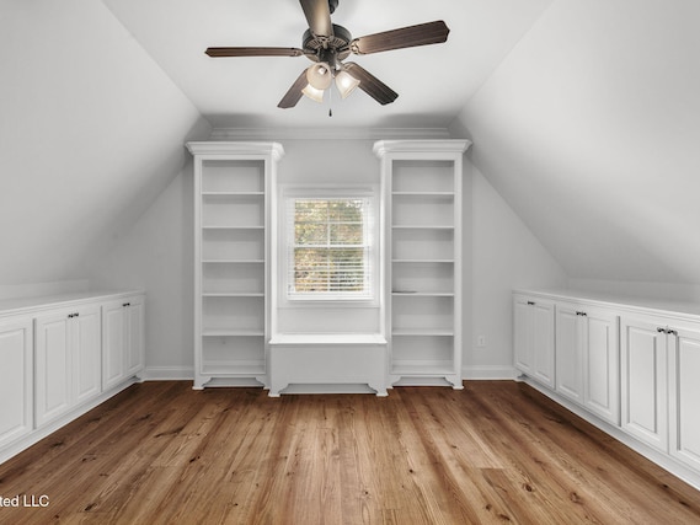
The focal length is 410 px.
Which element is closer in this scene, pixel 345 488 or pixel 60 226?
pixel 345 488

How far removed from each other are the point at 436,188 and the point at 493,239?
801 mm

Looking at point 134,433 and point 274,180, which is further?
point 274,180

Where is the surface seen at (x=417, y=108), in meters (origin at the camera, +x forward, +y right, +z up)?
(3.75, 0.61, 1.40)

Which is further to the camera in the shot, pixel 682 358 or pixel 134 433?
pixel 134 433

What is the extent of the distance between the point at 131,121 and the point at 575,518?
3.62 metres

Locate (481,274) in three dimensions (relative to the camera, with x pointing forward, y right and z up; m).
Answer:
(4.29, 1.36, -0.13)

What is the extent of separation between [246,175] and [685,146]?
3405 millimetres

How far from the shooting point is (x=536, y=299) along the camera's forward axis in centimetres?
381

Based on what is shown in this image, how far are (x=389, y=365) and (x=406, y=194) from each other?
1694mm

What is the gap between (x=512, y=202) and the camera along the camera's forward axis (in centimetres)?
417

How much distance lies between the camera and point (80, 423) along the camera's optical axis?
304 cm

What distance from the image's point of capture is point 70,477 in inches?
90.1

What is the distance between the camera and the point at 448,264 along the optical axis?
4.21 metres

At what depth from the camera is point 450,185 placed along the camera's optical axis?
4.23 metres

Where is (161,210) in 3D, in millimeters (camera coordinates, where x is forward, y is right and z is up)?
(4132, -1938, 532)

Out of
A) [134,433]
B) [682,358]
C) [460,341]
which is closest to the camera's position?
[682,358]

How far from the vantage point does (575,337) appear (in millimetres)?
3261

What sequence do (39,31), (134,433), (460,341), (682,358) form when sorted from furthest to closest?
(460,341) > (134,433) > (682,358) > (39,31)

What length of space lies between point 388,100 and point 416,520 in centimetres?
242

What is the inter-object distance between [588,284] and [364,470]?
9.54ft

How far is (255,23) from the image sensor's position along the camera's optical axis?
241 centimetres

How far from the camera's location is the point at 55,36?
6.50ft
